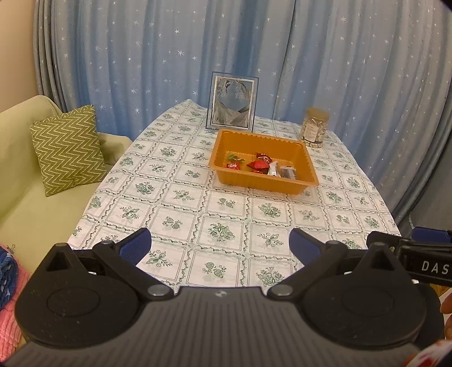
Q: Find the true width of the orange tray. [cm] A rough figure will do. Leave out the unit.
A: 27
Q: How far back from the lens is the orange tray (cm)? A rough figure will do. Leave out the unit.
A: 56
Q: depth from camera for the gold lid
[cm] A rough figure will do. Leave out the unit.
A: 71
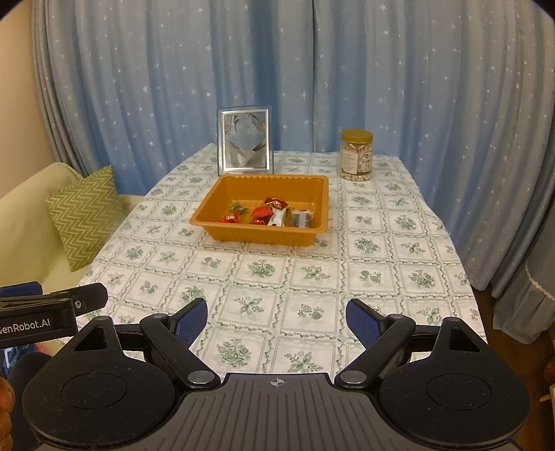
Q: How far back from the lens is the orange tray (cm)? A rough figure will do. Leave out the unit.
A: 55
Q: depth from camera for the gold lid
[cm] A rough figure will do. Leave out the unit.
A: 66
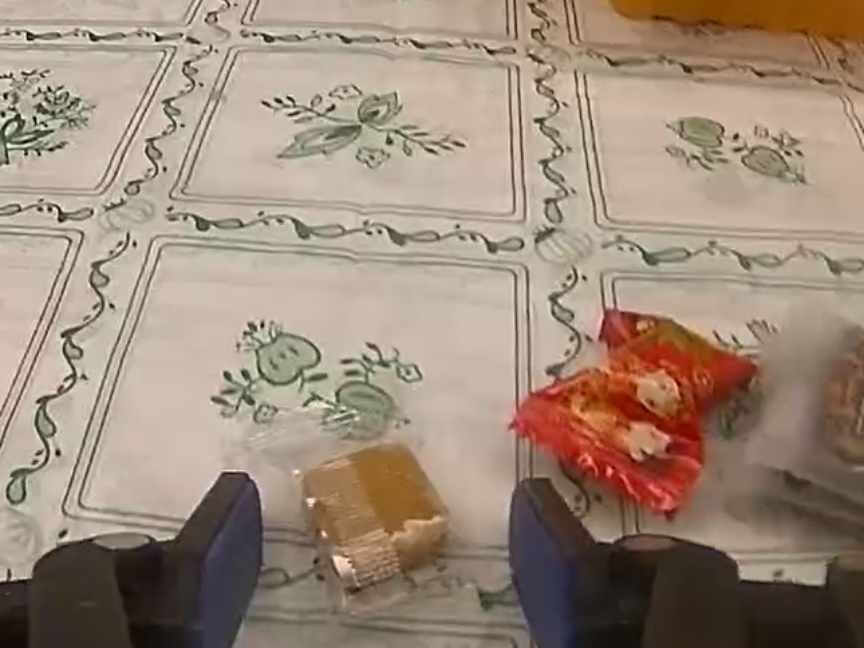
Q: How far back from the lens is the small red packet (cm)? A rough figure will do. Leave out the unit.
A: 17
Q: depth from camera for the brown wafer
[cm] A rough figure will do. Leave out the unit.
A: 16
